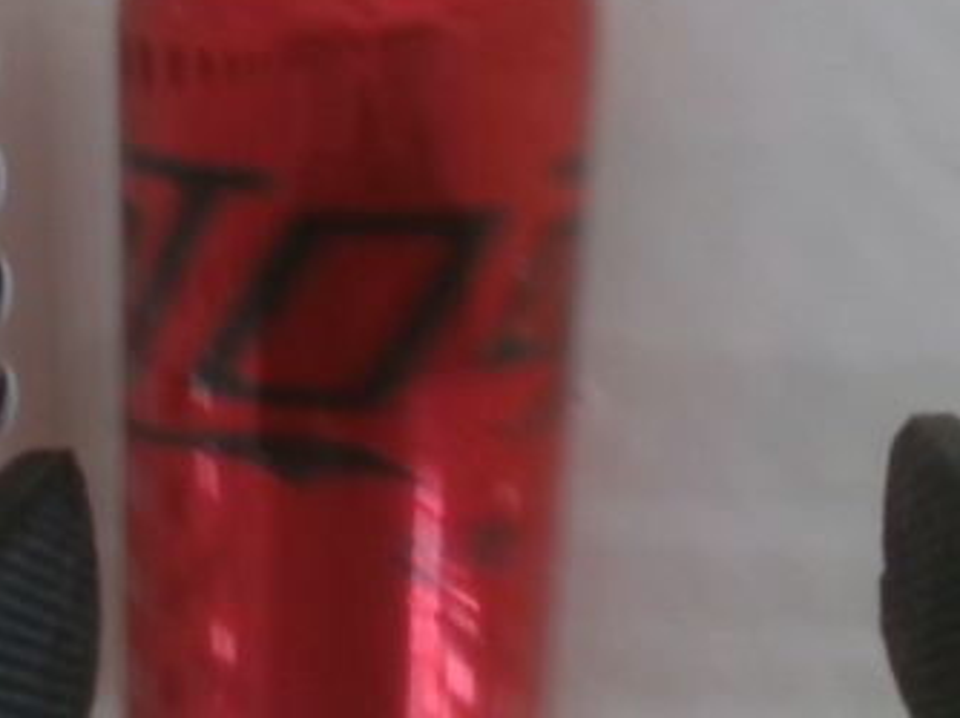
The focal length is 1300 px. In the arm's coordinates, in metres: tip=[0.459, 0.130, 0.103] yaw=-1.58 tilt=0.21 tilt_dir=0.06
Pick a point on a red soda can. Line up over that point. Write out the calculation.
Red soda can: at (357, 305)
Where the gripper would land: (497, 404)
Error right in the image ≈ -0.015 m
Error up in the image ≈ 0.015 m
Image right, in the arm's axes = (cos(yaw), sin(yaw)) = (cos(-1.58), sin(-1.58)) = (-0.009, -1.000)
Image up, in the arm's axes = (-sin(yaw), cos(yaw)) = (1.000, -0.009)
Move = error right * image right + error up * image up = -0.015 * (-0.009, -1.000) + 0.015 * (1.000, -0.009) = (0.015, 0.015) m
New position = tip + move = (0.459, 0.130) + (0.015, 0.015) = (0.474, 0.145) m
Length of the move = sqrt(0.015^2 + 0.015^2) = 0.021 m
Lined up before the move (within 0.02 m)? 0.021 >= 0.02, so no
